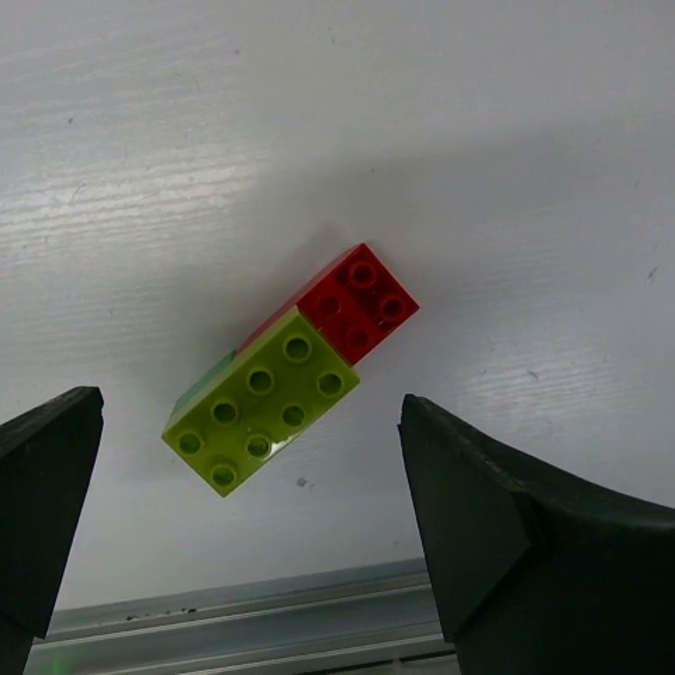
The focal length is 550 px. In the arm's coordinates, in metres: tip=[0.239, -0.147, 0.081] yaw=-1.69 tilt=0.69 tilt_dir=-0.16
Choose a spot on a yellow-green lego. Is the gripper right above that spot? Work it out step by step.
Yellow-green lego: pixel (287, 378)
Where the gripper would land: (248, 375)
Gap right in the picture ≈ 0.013 m
Gap up in the picture ≈ -0.001 m
Picture right, in the arm's axes = (cos(yaw), sin(yaw)) = (cos(-1.69), sin(-1.69)) = (-0.119, -0.993)
Picture up, in the arm's axes = (-sin(yaw), cos(yaw)) = (0.993, -0.119)
Move = gap right × picture right + gap up × picture up = 0.013 × (-0.119, -0.993) + (-0.001) × (0.993, -0.119) = (-0.003, -0.013) m
Goal = tip + move = (0.239, -0.147) + (-0.003, -0.013) = (0.236, -0.160) m
Distance to move = √((-0.003)² + (-0.013)²) = 0.013 m
Lined up (within 0.02 m)? 0.013 < 0.02, so yes
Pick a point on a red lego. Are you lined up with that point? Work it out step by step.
Red lego: pixel (356, 303)
Where the gripper would land: (248, 375)
Gap right in the picture ≈ 0.039 m
Gap up in the picture ≈ 0.021 m
Picture right, in the arm's axes = (cos(yaw), sin(yaw)) = (cos(-1.69), sin(-1.69)) = (-0.119, -0.993)
Picture up, in the arm's axes = (-sin(yaw), cos(yaw)) = (0.993, -0.119)
Move = gap right × picture right + gap up × picture up = 0.039 × (-0.119, -0.993) + 0.021 × (0.993, -0.119) = (0.016, -0.041) m
Goal = tip + move = (0.239, -0.147) + (0.016, -0.041) = (0.255, -0.188) m
Distance to move = √(0.016² + (-0.041)²) = 0.044 m
Lined up (within 0.02 m)? 0.044 ≥ 0.02, so no
